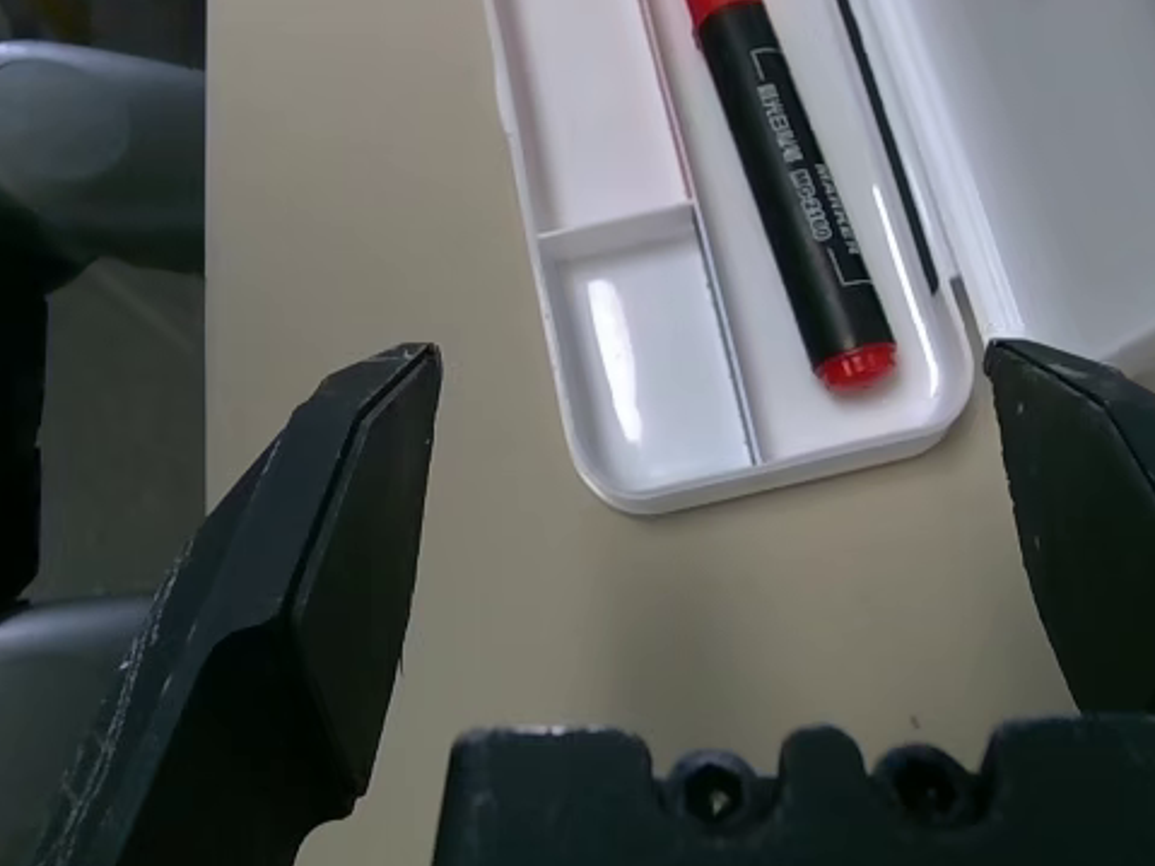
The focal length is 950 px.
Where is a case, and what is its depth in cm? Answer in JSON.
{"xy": [529, 8], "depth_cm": 24.7}
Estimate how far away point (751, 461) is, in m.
0.204
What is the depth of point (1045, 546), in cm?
10.6
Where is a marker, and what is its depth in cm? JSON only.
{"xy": [782, 158], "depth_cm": 21.4}
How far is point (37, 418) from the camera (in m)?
0.392
